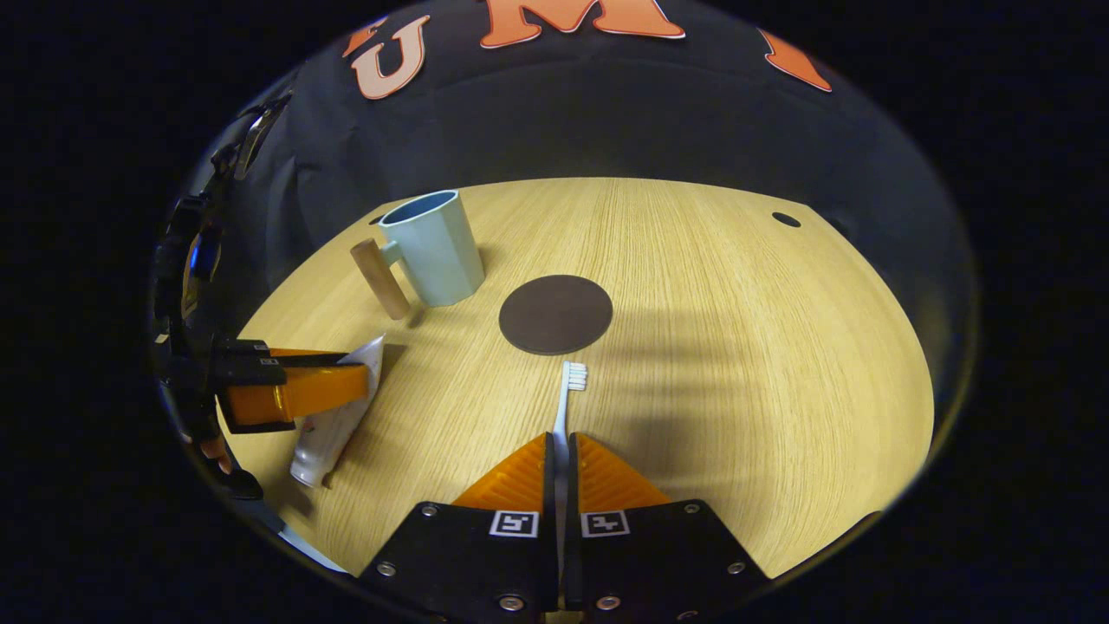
### For the dark round coaster at column 556, row 310 and the cup at column 425, row 226, whose distance to the camera is larger?
It would be the dark round coaster.

### Could you tell me the width of the dark round coaster at column 556, row 310?
It measures about 8.6 centimetres.

### Give an estimate of the distance between the cup at column 425, row 226 and the white toothpaste tube at column 336, row 421.
It's about 16.6 centimetres.

